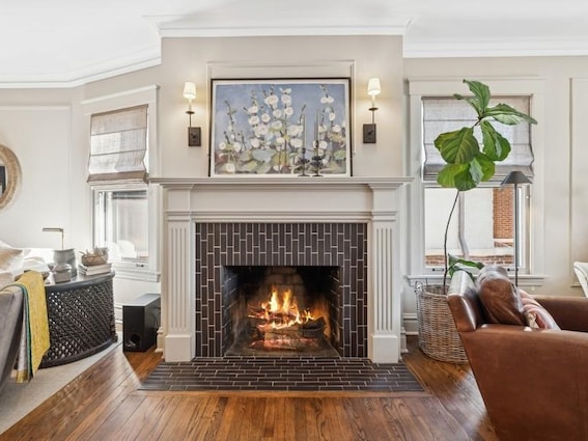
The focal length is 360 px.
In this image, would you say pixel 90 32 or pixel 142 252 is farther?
pixel 142 252

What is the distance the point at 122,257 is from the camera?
3.71m

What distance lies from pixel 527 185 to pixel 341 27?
2257 millimetres

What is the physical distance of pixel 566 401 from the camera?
163 cm

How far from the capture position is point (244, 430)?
1.93 m

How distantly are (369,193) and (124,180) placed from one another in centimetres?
240

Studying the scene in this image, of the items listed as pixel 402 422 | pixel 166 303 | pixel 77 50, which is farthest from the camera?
pixel 77 50

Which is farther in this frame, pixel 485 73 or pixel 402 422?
pixel 485 73

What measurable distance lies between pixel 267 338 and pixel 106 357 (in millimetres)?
1330

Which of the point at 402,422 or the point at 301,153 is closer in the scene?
the point at 402,422

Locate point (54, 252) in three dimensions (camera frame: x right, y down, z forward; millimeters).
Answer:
(-2035, 273, 2959)

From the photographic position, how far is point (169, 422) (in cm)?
198

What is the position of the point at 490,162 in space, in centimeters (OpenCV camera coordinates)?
(148, -44, 276)

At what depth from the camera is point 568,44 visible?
3390 millimetres

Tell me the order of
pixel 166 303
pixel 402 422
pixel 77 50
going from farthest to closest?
pixel 77 50
pixel 166 303
pixel 402 422

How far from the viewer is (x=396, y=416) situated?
2094 millimetres

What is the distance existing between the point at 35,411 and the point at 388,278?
2.50 m

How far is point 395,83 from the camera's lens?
2925mm

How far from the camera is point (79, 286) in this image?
109 inches

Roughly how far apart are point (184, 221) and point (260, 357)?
1.24 metres

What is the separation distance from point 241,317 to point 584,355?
7.83 feet

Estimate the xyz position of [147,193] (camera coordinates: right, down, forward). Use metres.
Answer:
(-1.47, -0.27, 3.54)

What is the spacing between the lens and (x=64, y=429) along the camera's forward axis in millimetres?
1927
